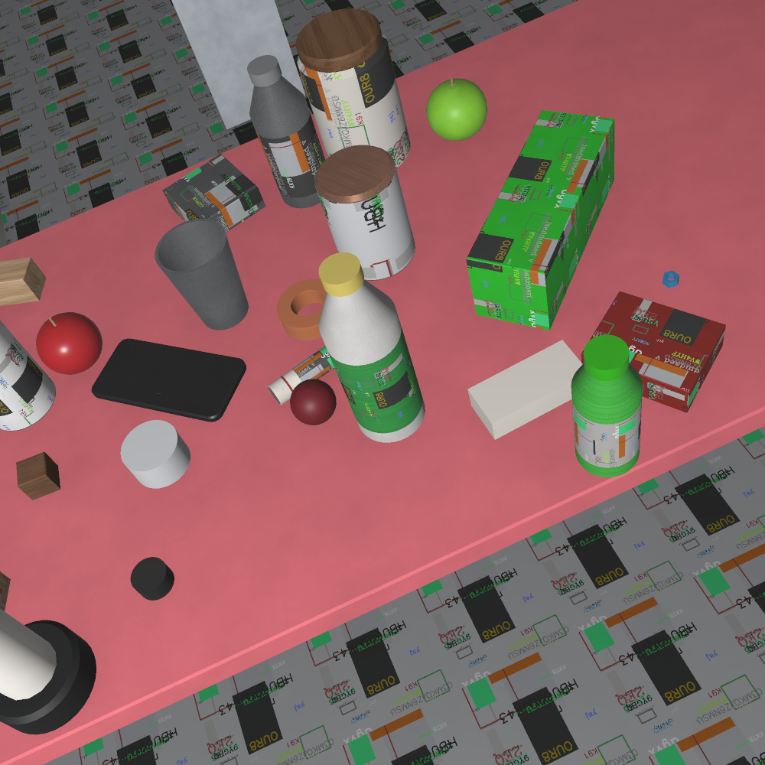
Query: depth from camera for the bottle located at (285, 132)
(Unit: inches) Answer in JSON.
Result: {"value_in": 34.3}
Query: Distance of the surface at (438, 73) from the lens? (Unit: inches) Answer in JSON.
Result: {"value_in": 40.8}
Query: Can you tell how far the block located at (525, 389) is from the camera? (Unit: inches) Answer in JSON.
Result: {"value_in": 28.7}
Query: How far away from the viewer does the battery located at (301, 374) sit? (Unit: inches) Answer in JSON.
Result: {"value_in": 31.3}
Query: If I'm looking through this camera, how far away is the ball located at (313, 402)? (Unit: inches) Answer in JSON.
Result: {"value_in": 29.7}
